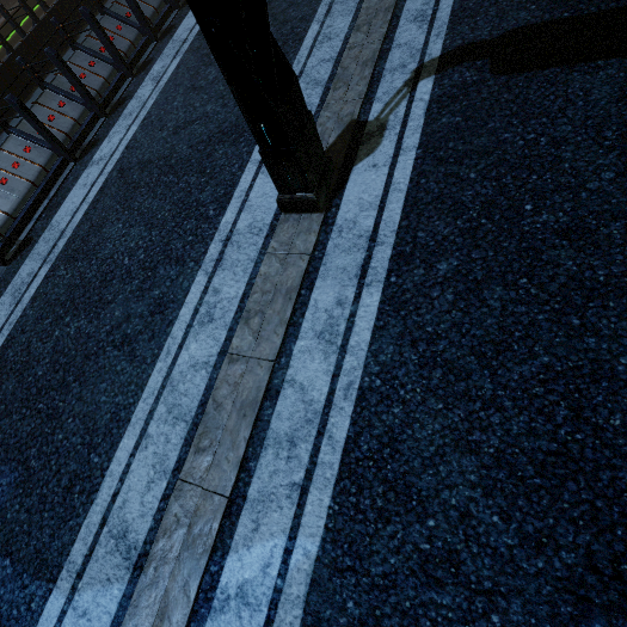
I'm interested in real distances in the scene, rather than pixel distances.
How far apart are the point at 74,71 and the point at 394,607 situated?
389 inches

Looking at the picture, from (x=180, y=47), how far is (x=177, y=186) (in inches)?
172

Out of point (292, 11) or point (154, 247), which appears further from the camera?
point (292, 11)

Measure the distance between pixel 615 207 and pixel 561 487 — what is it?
238 cm

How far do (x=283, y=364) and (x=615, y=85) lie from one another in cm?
425

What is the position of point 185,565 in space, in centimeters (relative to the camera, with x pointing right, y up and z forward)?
(-103, -203, 292)

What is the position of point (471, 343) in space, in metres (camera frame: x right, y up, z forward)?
(1.27, -0.25, 3.18)

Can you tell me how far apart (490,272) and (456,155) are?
60.0 inches

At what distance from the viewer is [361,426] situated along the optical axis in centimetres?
309

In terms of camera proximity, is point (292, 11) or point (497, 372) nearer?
point (497, 372)

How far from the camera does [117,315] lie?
4613 millimetres

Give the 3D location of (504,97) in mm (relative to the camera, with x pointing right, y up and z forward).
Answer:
(2068, 2344, 4435)

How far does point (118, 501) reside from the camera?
3.38m

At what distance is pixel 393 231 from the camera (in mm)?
3984

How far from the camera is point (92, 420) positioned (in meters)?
3.93

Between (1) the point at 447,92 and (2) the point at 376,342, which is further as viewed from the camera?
(1) the point at 447,92

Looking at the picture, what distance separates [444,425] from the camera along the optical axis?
2925 millimetres

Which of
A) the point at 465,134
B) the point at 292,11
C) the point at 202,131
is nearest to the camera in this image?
the point at 465,134

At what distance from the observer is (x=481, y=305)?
3.32 meters

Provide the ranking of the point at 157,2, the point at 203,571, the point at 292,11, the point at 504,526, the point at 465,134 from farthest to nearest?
the point at 157,2
the point at 292,11
the point at 465,134
the point at 203,571
the point at 504,526

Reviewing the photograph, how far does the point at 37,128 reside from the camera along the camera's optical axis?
6.36 m

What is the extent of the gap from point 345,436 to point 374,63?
5040mm

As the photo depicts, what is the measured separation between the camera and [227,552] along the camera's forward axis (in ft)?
9.60
